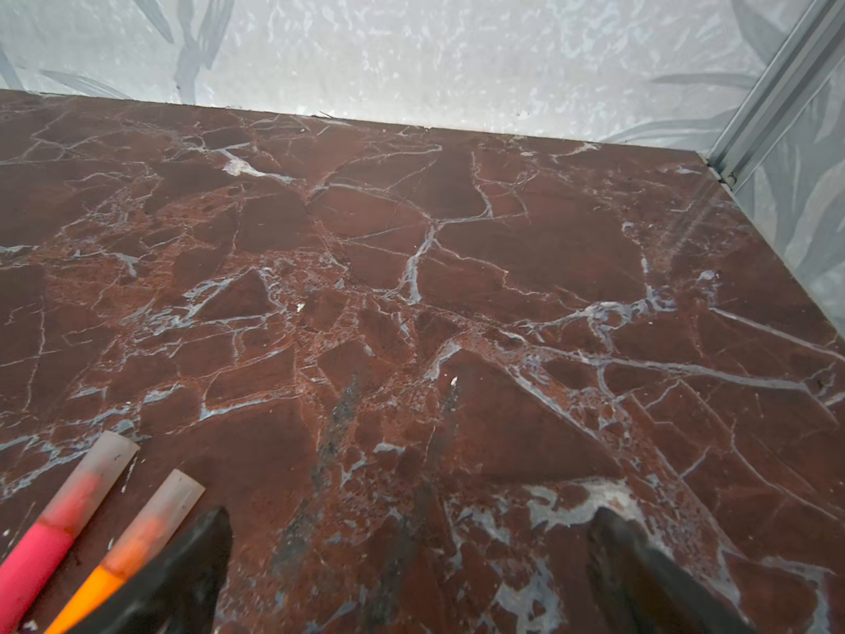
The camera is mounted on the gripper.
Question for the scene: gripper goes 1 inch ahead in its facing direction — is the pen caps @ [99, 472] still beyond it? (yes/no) Yes.
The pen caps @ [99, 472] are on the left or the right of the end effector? Left.
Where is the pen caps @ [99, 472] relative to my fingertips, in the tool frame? Left: 0.125 m / down: 0.032 m / forward: 0.045 m.
